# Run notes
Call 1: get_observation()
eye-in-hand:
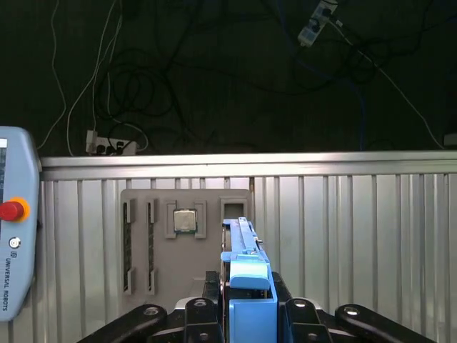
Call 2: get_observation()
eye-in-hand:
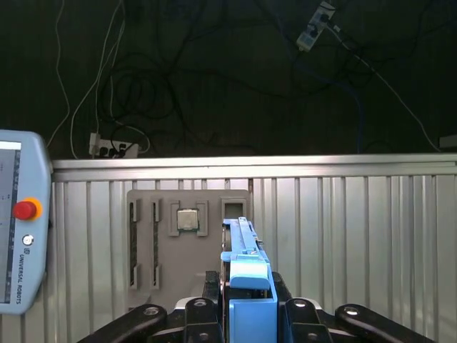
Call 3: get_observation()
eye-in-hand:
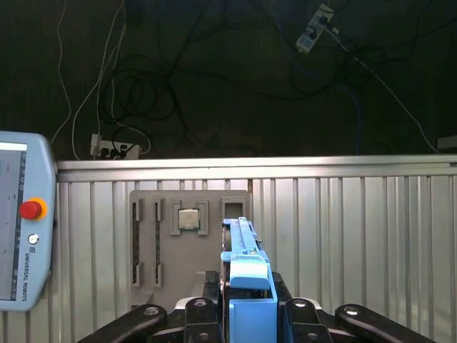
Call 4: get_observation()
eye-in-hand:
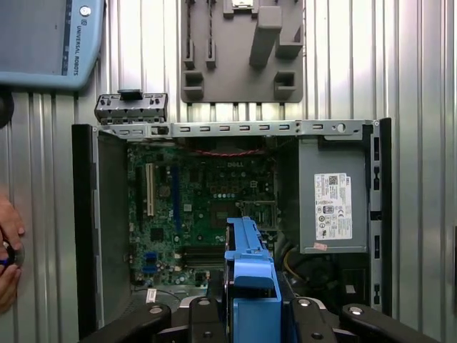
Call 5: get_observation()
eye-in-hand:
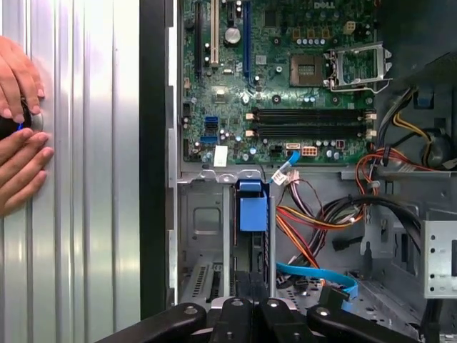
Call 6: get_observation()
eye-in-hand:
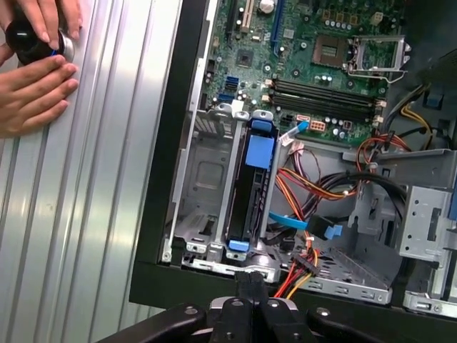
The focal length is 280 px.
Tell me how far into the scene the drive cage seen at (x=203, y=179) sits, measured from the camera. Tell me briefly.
Depth: 406 mm.
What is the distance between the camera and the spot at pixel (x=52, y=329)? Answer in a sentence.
The camera is 409 mm from the spot at pixel (x=52, y=329).
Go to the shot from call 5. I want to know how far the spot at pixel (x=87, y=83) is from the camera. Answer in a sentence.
The spot at pixel (x=87, y=83) sits about 384 mm away.
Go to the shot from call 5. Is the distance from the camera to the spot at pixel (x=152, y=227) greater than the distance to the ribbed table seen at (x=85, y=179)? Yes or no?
No.
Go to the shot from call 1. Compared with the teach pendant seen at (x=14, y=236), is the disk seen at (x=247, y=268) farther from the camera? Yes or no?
No.
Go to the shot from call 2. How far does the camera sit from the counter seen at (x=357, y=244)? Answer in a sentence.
It's about 483 mm away.
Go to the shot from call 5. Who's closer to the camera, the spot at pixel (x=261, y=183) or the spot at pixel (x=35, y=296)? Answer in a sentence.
The spot at pixel (x=261, y=183) is closer.
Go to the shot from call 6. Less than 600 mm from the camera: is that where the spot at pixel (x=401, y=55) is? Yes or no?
Yes.
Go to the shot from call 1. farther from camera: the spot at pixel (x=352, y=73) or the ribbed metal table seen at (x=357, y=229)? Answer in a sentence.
The spot at pixel (x=352, y=73) is further away.
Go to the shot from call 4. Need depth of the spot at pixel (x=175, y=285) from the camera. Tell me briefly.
Somewhere near 474 mm.
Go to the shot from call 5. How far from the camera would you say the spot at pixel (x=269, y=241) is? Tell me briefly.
Roughly 237 mm.
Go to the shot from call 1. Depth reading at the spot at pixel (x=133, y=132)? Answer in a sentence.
I'd say 1277 mm.
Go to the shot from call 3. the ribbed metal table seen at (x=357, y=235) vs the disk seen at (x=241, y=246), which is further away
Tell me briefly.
The ribbed metal table, by depth.
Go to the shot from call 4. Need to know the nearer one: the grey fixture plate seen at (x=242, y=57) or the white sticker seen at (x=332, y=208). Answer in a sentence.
It looks like the white sticker is nearer.
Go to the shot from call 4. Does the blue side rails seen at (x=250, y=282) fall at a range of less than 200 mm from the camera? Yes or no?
Yes.
